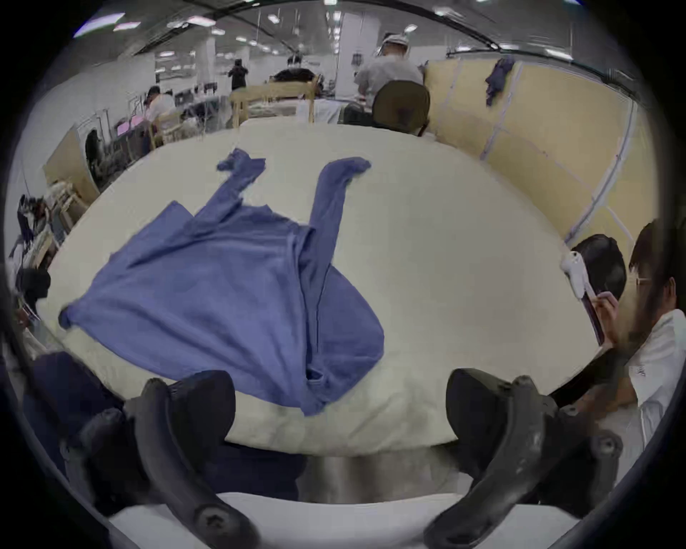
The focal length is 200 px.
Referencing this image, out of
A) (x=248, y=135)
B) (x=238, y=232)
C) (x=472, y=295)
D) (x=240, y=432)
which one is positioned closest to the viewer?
(x=240, y=432)

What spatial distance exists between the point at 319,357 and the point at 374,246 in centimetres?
17.4

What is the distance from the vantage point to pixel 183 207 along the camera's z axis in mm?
326

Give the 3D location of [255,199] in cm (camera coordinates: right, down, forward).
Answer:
(-16.8, -14.4, 34.6)

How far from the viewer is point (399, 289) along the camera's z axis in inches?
9.78

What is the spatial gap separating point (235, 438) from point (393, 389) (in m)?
0.161

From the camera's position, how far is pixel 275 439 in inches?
5.36

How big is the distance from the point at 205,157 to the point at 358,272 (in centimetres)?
67.7

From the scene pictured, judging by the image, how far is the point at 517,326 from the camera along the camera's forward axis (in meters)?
0.222

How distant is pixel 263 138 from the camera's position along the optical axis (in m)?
0.615

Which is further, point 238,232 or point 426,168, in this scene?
point 426,168

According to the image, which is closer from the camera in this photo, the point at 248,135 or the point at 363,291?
the point at 363,291

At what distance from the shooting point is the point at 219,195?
1.141 feet

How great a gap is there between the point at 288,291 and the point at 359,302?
3.20 inches

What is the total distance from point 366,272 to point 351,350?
104 millimetres

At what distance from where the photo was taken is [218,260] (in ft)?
0.811

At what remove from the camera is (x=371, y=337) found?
205mm

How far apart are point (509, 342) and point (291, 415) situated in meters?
0.283

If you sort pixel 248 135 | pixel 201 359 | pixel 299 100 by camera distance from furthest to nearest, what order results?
pixel 299 100 → pixel 248 135 → pixel 201 359

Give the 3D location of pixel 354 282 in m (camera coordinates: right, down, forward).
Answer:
(0.013, 0.009, 0.249)

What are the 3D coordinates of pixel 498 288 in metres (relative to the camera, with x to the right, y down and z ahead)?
(0.249, 0.022, 0.263)

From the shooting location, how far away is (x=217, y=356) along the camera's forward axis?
174 mm
